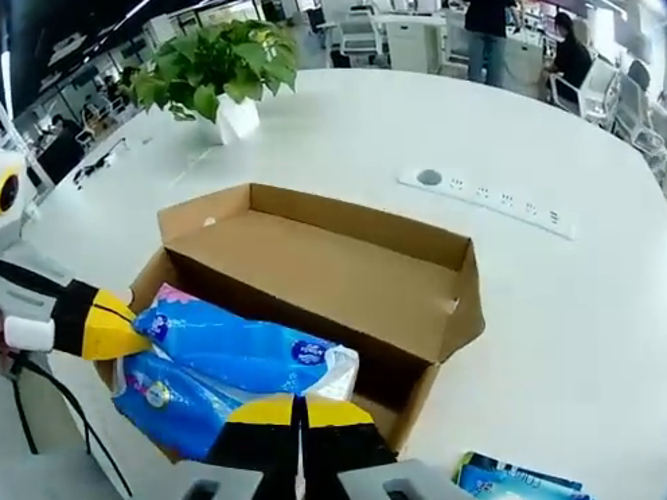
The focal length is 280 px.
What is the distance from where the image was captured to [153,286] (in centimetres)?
26.4

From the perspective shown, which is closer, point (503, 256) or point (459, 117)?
point (503, 256)

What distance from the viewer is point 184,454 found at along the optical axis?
0.341ft

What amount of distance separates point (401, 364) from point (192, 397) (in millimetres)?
136

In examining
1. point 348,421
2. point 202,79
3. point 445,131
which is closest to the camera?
point 348,421

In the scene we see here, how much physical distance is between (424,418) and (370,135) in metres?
0.486

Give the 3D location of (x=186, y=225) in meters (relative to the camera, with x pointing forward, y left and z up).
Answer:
(0.298, 0.171, 0.031)

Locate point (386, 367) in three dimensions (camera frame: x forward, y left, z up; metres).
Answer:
(0.194, -0.041, -0.086)

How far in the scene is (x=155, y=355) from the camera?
0.426ft

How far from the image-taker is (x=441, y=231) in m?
0.283

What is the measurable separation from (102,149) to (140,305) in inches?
50.62

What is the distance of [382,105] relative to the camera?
0.614 metres

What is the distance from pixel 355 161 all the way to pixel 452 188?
168mm

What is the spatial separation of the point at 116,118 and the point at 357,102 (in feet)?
18.414

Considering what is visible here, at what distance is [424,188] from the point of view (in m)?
0.400

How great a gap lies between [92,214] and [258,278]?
686 mm

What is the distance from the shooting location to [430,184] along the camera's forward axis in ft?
1.323

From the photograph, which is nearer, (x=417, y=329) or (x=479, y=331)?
(x=479, y=331)

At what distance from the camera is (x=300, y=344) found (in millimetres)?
129

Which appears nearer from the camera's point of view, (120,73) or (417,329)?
(417,329)

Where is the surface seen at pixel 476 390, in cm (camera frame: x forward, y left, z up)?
(21.8, -13.9, -12.7)

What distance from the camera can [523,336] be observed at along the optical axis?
24.0 centimetres

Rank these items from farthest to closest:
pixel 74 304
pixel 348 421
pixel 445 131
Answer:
pixel 445 131 > pixel 74 304 > pixel 348 421
